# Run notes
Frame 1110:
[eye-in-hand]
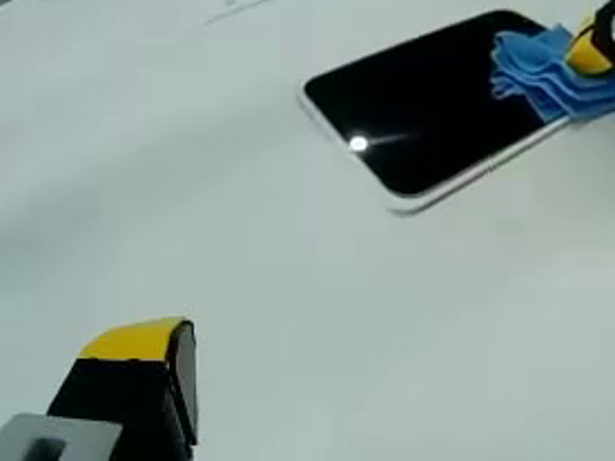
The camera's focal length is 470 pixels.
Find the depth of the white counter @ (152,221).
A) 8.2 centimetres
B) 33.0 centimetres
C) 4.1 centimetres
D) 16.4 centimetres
B

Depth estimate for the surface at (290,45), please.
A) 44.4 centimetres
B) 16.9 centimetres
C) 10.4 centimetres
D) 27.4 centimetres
A

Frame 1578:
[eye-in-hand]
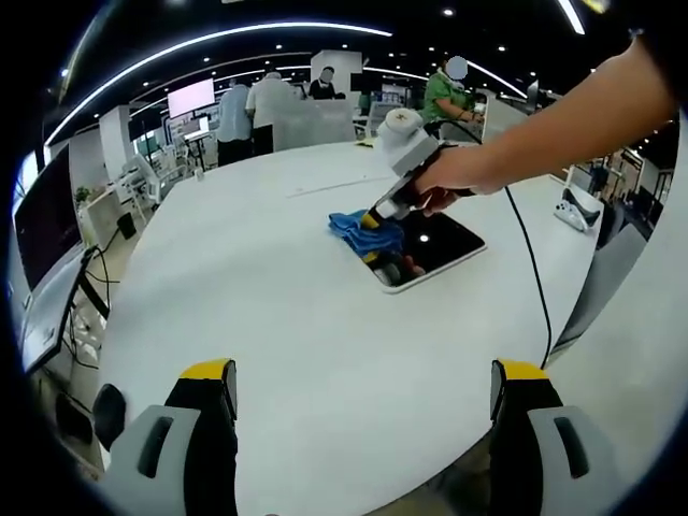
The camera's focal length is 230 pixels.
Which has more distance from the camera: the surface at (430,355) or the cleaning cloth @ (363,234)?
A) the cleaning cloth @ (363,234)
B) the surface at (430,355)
A

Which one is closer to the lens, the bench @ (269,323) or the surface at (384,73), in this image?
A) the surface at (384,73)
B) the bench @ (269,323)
B

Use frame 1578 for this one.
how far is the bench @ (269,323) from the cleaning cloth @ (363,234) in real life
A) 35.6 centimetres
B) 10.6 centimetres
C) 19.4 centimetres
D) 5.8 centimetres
C

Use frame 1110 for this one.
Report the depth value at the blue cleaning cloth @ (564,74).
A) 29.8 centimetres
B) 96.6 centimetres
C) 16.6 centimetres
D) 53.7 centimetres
A

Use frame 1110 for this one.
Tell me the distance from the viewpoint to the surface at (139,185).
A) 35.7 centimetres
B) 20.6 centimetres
A

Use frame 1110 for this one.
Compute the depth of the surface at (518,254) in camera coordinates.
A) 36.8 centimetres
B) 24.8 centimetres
B

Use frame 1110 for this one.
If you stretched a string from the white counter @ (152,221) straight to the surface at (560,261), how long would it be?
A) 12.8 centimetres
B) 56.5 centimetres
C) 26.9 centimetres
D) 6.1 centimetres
C

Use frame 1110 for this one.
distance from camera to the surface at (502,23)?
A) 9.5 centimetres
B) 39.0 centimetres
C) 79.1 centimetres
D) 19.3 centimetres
B

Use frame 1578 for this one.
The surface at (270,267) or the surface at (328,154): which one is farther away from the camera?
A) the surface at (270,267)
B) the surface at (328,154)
B

